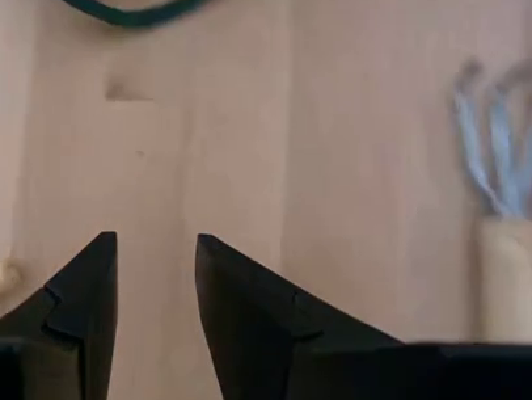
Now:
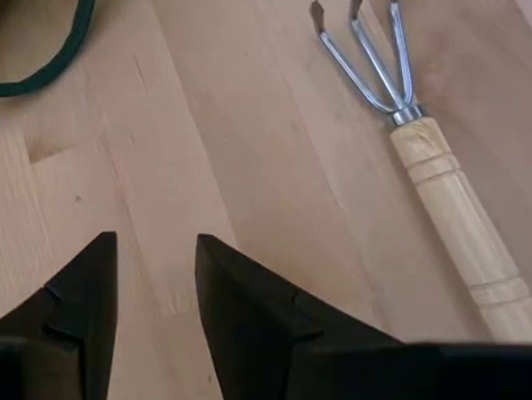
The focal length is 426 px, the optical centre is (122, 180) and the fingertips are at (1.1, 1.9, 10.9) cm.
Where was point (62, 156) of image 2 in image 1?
[140, 105]
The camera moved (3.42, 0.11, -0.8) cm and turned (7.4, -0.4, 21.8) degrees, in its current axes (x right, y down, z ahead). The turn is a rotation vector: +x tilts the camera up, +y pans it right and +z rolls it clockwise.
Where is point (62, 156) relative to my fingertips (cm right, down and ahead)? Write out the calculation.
In image 1: (140, 105)
Lens distortion: small
With the camera's turn undone = (140, 105) rotated by (-7.4, 0.4, -21.8) degrees = (124, 158)
Parallax in x = 124 - 62 = 62 px
Pixels from centre = 124 - 122 = 2 px
Depth = (focal length · move right - pixels from centre · move ahead) / parallax = (426 · 3.42 - 2 · (-0.8)) / 62 = (1456.92 - (-1.6)) / 62 = 1458.52 / 62 = 23.5 cm
Right of the camera = (x - centre x) · depth / focal length = (62 - 122) · 23.5 / 426 = -3.3 cm
Down from the camera = (y - centre y) · depth / focal length = (156 - 180) · 23.5 / 426 = -1.3 cm
Offset = (right, down, depth) - fingertips = (-3.3, -1.3, 23.5) - (1.1, 1.9, 10.9) = (-4.4, -3.2, 12.6) cm
Would the fingertips close on that exact spot? no
